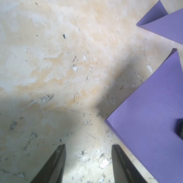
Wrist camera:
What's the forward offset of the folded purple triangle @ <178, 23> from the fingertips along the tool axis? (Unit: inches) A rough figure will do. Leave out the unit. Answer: 8
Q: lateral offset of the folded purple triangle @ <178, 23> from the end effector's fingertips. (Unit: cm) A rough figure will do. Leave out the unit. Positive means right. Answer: +20
